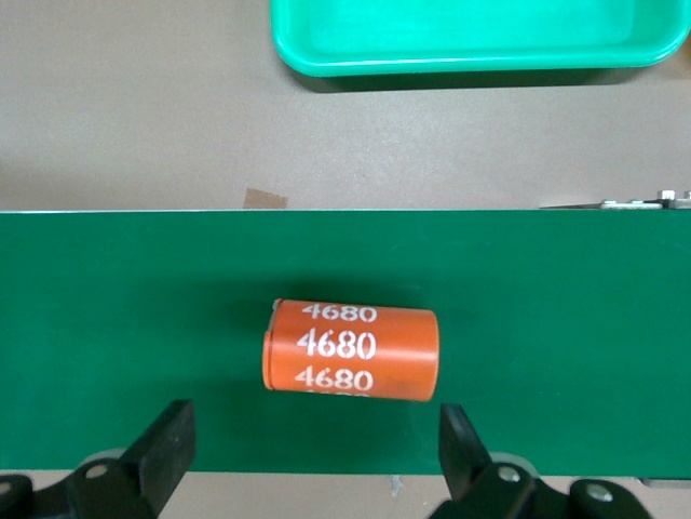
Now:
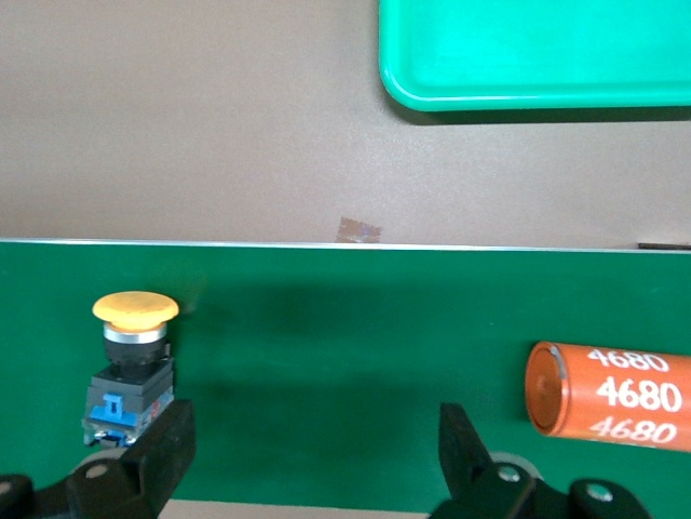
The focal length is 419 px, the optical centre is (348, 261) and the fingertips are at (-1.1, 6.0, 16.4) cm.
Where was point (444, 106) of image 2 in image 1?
[337, 71]
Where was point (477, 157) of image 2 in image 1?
[379, 124]
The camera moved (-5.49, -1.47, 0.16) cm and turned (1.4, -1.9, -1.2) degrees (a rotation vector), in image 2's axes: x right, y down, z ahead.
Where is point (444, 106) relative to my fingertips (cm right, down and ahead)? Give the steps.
Match in image 1: (337, 71)
Lens distortion: small
With the camera's turn undone = (337, 71) rotated by (-1.4, 1.9, 1.2) degrees = (355, 83)
Shift in x = 355 - 444 = -89 px
Pixels from centre = 355 - 348 = 7 px
Depth = (focal length · move right - pixels from centre · move ahead) / shift = (419 · (-5.49) - 7 · 0.16) / (-89) = (-2300.31 - 1.12) / (-89) = -2301.43 / (-89) = 25.9 cm
Right of the camera = (x - centre x) · depth / focal length = (444 - 348) · 25.9 / 419 = 5.9 cm
Down from the camera = (y - centre y) · depth / focal length = (106 - 261) · 25.9 / 419 = -9.6 cm
Offset = (right, down, depth) - fingertips = (5.9, -9.6, 25.9) - (-1.1, 6.0, 16.4) = (7.0, -15.6, 9.5) cm
Is that point where the fingertips would close? no
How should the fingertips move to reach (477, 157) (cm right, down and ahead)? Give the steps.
Match in image 1: (379, 124)
Lens distortion: small
With the camera's turn undone = (379, 124) rotated by (-1.4, 1.9, 1.2) degrees = (395, 136)
Shift in x = 395 - 477 = -82 px
Pixels from centre = 395 - 348 = 47 px
Depth = (focal length · move right - pixels from centre · move ahead) / shift = (419 · (-5.49) - 47 · 0.16) / (-82) = (-2300.31 - 7.52) / (-82) = -2307.83 / (-82) = 28.1 cm
Right of the camera = (x - centre x) · depth / focal length = (477 - 348) · 28.1 / 419 = 8.7 cm
Down from the camera = (y - centre y) · depth / focal length = (157 - 261) · 28.1 / 419 = -7.0 cm
Offset = (right, down, depth) - fingertips = (8.7, -7.0, 28.1) - (-1.1, 6.0, 16.4) = (9.8, -13.0, 11.7) cm
Is that point where the fingertips would close? no
